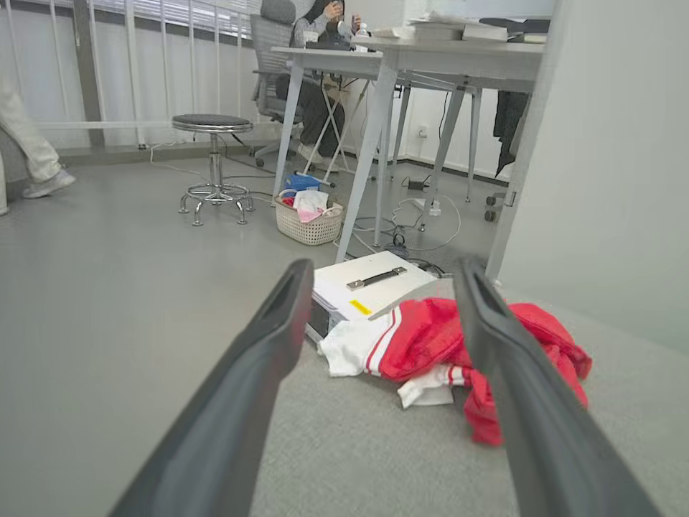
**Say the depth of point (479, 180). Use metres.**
~2.94 metres

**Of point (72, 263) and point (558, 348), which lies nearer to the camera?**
point (558, 348)

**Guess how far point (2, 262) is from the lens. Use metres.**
~1.31 metres

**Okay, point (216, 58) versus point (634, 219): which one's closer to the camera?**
point (634, 219)

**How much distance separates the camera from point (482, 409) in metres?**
~0.26 metres

